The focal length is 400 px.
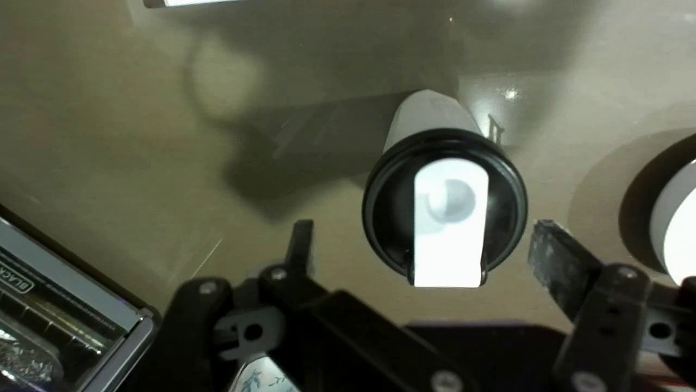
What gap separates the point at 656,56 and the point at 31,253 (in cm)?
70.9

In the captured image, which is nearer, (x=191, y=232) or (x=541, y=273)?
(x=541, y=273)

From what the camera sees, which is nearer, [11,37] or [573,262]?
[573,262]

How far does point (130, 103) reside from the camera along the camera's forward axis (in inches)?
17.17

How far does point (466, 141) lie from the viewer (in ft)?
0.68

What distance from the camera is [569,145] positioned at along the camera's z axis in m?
0.40

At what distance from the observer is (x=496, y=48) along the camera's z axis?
36.5 cm

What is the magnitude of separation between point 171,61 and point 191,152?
9.9cm

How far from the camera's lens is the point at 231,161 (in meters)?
0.45

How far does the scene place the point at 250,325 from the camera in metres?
0.11

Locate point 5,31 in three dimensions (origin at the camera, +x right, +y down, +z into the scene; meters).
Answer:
(-0.362, -0.174, 0.421)

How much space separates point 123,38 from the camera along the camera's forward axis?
16.00 inches

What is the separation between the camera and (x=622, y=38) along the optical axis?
34.9 cm

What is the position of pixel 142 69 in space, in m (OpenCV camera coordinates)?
(-0.218, -0.133, 0.418)

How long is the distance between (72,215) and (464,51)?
51.3cm

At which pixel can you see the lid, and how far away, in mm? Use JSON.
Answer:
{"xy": [392, 207], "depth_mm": 222}

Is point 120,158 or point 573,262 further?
point 120,158

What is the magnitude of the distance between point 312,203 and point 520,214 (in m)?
0.28
